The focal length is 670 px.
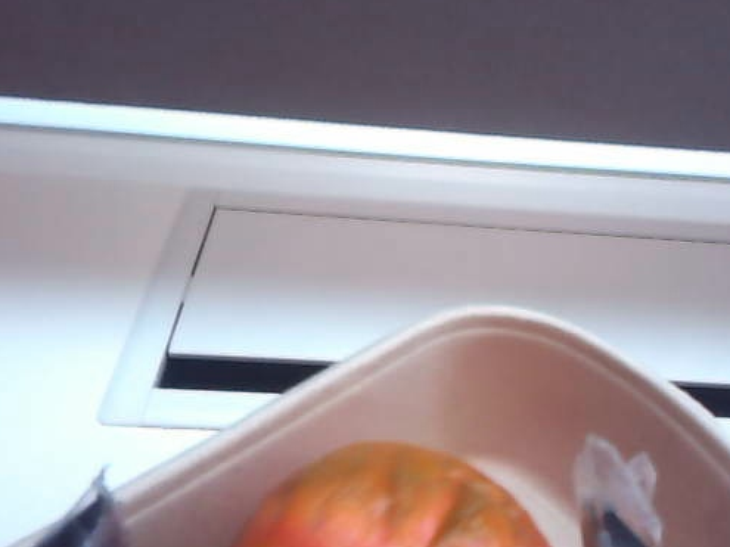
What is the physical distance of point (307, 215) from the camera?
283 mm

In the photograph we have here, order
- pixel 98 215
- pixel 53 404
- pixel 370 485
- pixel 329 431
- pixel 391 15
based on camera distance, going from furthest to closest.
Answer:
pixel 98 215 > pixel 391 15 > pixel 53 404 > pixel 329 431 > pixel 370 485

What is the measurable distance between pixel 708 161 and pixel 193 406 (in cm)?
25.5

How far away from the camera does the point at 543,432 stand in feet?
0.610

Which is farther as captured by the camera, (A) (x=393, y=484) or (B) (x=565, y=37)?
(B) (x=565, y=37)

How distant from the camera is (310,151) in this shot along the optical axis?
1.041 feet

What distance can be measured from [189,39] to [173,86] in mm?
25

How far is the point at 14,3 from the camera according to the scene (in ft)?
0.871

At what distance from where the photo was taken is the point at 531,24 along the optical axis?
0.838ft

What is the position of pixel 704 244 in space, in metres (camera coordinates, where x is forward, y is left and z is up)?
(0.279, -0.145, 0.013)

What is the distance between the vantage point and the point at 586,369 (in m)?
0.175

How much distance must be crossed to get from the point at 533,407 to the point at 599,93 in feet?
0.512

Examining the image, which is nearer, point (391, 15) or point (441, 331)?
point (441, 331)

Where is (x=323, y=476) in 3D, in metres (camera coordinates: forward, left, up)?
(0.118, 0.007, -0.035)

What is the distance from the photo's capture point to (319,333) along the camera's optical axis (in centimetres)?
23.6

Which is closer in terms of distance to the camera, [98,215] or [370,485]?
[370,485]

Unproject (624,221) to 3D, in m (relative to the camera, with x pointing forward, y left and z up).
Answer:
(0.287, -0.114, 0.023)

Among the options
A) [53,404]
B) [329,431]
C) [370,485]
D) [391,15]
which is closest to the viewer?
[370,485]

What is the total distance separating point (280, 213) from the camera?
0.928 feet

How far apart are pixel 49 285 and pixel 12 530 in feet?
0.303

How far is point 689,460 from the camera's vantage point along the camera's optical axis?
0.160 meters

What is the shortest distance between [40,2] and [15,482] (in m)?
0.179
